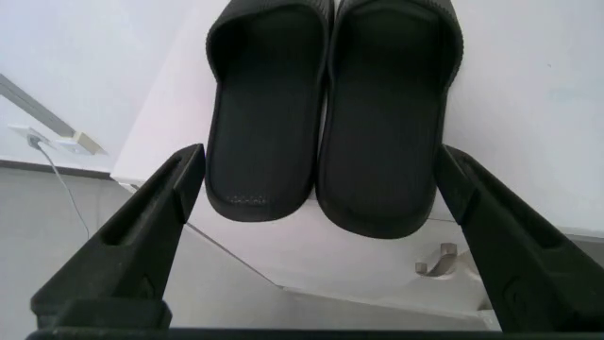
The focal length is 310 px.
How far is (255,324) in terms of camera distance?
83.4 centimetres

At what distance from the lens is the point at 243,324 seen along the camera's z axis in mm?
841

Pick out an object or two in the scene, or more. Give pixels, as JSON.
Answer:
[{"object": "black slippers", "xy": [336, 104]}]

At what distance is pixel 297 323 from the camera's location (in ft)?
2.681

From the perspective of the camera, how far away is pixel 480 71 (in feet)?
0.821
